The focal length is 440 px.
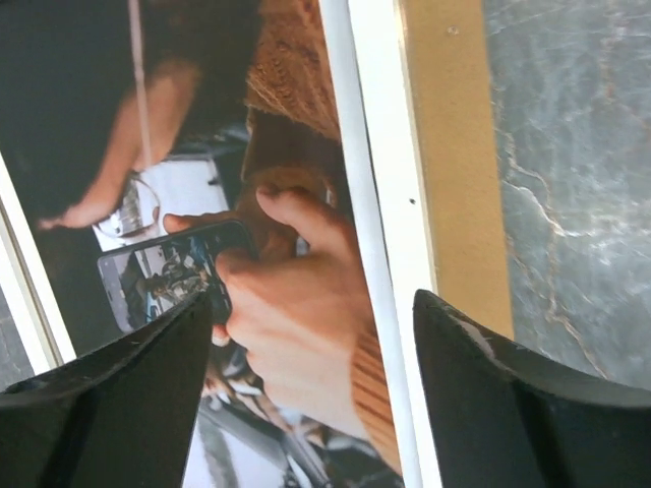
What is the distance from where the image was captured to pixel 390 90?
208 mm

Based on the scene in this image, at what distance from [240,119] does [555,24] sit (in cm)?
16.6

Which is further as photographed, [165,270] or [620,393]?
[165,270]

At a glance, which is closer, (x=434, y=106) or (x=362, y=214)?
(x=434, y=106)

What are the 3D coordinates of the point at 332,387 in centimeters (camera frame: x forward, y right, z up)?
(29.3, 0.4, -9.6)

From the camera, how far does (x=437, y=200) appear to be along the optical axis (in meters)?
0.235

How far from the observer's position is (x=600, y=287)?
0.743ft

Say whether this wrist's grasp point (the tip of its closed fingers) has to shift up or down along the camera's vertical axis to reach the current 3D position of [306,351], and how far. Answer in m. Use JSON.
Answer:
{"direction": "down", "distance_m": 0.052}

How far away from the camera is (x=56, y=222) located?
327 mm

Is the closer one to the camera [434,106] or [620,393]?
[620,393]

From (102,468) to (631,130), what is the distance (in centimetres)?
23.8

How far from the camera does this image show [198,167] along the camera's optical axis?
0.273m

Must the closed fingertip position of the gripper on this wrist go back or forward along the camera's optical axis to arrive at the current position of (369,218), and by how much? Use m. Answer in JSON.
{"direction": "forward", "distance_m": 0.099}

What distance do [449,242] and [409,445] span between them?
141 mm

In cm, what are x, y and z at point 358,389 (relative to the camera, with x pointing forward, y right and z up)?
(28.6, 2.1, -9.5)

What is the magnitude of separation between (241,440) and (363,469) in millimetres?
96

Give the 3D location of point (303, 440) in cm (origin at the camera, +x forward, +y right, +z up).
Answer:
(31.5, -1.6, -14.2)

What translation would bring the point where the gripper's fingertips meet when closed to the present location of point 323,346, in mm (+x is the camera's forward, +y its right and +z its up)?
(136, 4, -47)

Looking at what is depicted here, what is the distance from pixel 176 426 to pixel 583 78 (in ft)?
0.718

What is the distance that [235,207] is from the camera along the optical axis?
0.274 m

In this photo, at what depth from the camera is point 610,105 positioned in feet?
0.664

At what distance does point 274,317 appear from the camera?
0.290m

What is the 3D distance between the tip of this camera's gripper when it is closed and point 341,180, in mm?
113

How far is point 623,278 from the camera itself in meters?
0.222

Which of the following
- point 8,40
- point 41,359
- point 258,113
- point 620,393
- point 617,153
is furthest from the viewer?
point 41,359

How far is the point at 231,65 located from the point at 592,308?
23.6 centimetres

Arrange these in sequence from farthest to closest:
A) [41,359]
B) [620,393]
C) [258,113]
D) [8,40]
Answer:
[41,359] → [8,40] → [258,113] → [620,393]
